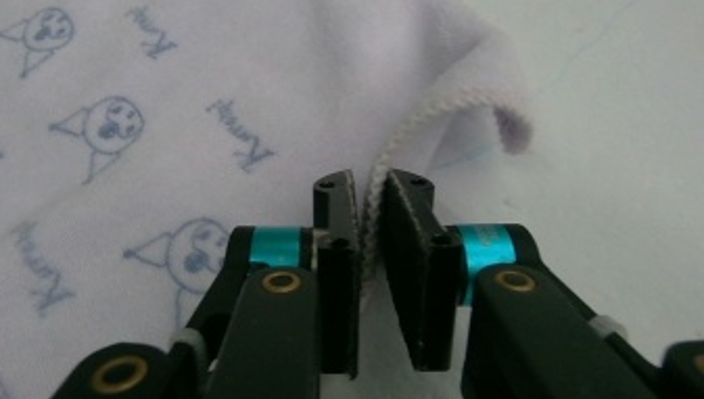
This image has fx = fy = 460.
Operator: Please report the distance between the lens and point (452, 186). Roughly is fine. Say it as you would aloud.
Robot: One hundred sixteen millimetres.
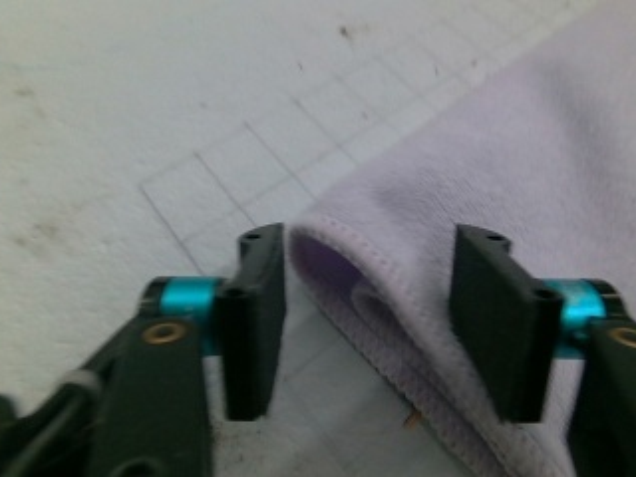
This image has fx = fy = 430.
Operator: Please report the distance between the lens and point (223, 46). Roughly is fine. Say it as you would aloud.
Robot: One hundred fifty-eight millimetres.
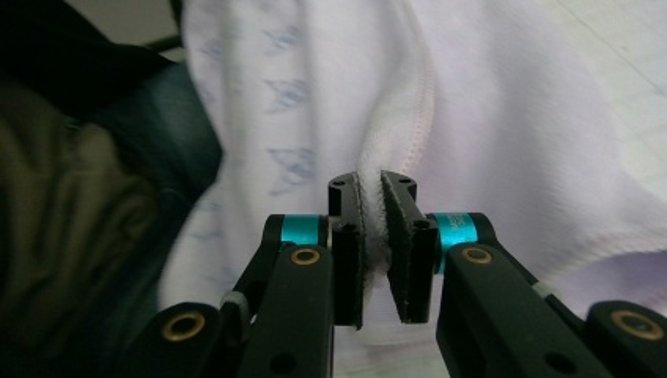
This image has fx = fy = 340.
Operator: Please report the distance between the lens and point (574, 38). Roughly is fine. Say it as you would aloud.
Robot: One hundred seventy-seven millimetres.
